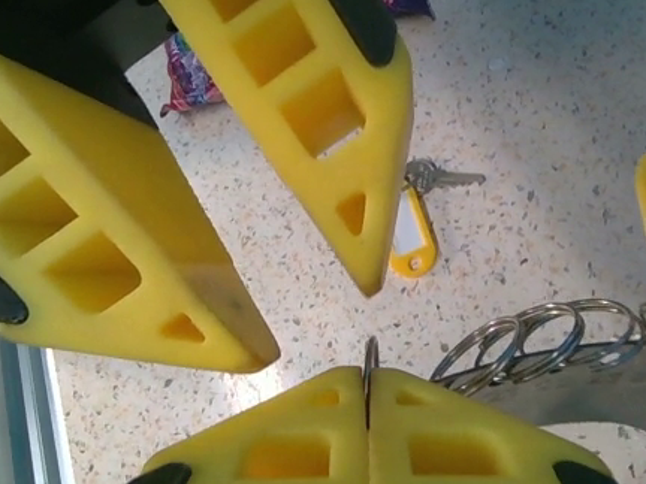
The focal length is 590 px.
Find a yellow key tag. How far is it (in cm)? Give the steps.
Pixel: (413, 254)
Edges: (410, 277), (422, 204)
Size in the image = √((422 - 410)² + (277 - 204)²) = 74 px
Real size ≈ 3.4 cm
Depth = focal length × real size / size in the image = 590 × 3.4 / 74 = 27.1 cm
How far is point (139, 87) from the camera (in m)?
0.381
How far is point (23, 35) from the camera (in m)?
0.096
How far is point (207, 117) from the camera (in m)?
0.345
